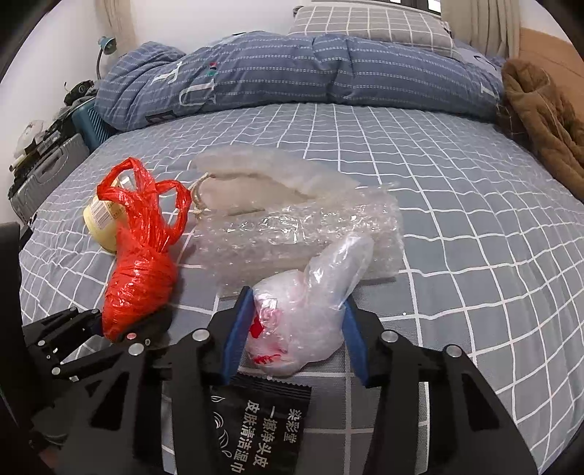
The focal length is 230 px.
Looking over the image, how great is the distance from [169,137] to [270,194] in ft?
1.812

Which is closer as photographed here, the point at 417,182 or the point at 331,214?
the point at 331,214

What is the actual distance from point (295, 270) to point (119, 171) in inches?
7.49

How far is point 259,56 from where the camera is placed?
46.2cm

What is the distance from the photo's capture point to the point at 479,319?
4.84 inches

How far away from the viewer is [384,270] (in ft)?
0.465

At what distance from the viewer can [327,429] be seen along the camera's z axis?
0.091 meters

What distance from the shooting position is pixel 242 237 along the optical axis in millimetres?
135

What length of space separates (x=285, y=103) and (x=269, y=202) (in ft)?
1.859

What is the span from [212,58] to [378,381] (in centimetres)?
79.0

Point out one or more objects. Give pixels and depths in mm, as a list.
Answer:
- black sachet (259, 428): 92 mm
- bed (456, 205): 212 mm
- rumpled blue quilt (292, 69): 476 mm

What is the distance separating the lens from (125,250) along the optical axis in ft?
0.425

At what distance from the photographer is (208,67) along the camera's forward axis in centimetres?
49.8

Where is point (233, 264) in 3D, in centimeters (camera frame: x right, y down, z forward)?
(-4.0, 1.6, 13.7)

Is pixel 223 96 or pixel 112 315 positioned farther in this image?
pixel 223 96

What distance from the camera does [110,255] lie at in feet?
0.645

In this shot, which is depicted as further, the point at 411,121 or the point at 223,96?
the point at 223,96

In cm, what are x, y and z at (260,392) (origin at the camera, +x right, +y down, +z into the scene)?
(-2.2, 8.9, 10.6)
